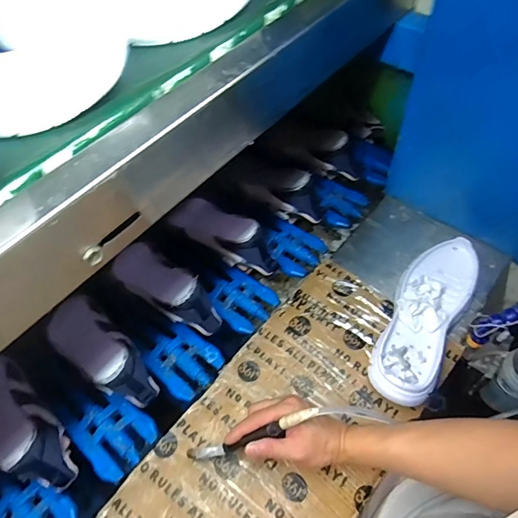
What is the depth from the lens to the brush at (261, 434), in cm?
49.4
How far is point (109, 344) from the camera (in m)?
0.578
